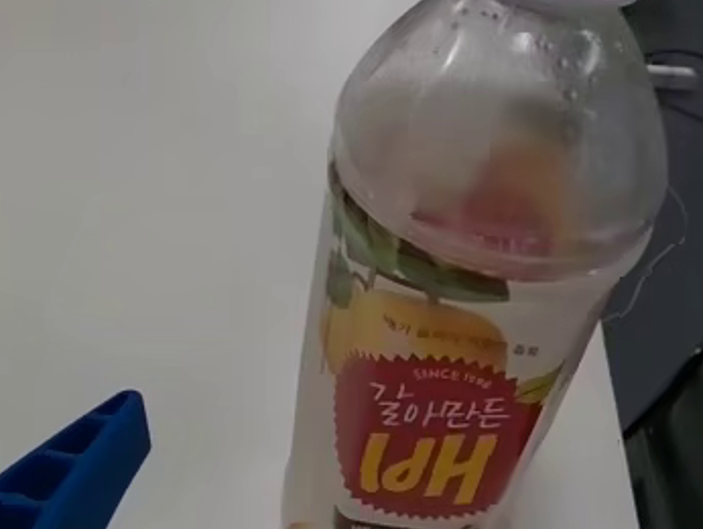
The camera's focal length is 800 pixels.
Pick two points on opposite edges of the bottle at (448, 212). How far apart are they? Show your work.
Actual size ~ 6.1 cm
Endpoints: (328, 195), (646, 240)
Size in pixels = sqrt((646 - 328)**2 + (240 - 195)**2) = 321 px
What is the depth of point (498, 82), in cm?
13.3
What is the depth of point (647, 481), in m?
0.510
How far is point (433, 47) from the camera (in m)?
0.138
